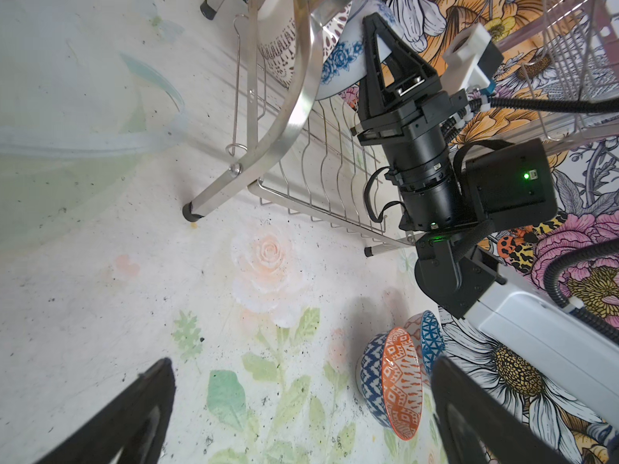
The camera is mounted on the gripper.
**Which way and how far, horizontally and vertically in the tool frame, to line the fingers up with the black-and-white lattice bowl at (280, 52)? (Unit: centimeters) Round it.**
Shift 2 centimeters left and 11 centimeters up.

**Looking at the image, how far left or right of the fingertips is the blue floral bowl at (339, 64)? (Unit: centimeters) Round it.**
Close to 4 centimeters right.

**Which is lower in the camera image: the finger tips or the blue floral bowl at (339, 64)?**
In the camera image, the finger tips appear lower than the blue floral bowl at (339, 64).

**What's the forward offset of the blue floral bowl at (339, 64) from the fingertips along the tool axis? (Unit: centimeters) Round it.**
It's 23 centimeters.

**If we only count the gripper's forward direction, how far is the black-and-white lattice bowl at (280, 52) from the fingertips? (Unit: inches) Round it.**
Estimated 9 inches.

